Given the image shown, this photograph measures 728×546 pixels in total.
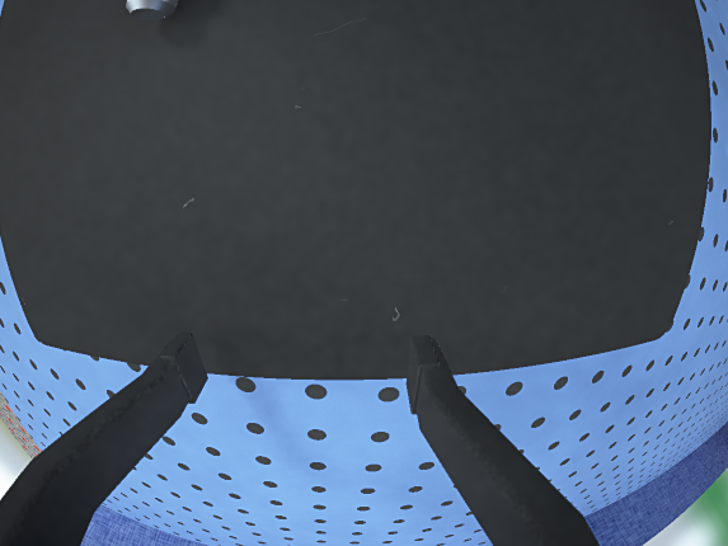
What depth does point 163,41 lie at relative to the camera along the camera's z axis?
70mm

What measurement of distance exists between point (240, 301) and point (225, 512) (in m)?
0.236

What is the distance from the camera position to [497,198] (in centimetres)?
9.9

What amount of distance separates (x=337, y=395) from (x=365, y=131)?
0.112 meters

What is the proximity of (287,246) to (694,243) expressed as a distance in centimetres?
23.5

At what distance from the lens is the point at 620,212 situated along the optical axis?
10.2cm

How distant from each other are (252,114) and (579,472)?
0.373 meters

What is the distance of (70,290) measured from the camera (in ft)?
0.343

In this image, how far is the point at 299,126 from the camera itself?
87 millimetres

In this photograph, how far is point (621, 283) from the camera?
116 millimetres

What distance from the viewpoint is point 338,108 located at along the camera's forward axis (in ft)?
0.282

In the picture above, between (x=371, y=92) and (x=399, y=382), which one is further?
(x=399, y=382)

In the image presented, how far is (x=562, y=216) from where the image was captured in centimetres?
10.2

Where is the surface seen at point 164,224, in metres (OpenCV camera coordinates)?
(-0.075, -0.019, 0.097)

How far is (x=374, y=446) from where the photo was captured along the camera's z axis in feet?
0.494

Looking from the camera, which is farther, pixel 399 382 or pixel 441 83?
pixel 399 382

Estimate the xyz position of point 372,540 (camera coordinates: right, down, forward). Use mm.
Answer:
(12, 268, 222)

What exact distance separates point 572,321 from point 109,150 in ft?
0.710

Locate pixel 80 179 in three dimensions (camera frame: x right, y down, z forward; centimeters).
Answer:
(-12.1, -4.1, 8.5)

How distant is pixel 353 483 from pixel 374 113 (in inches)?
8.09
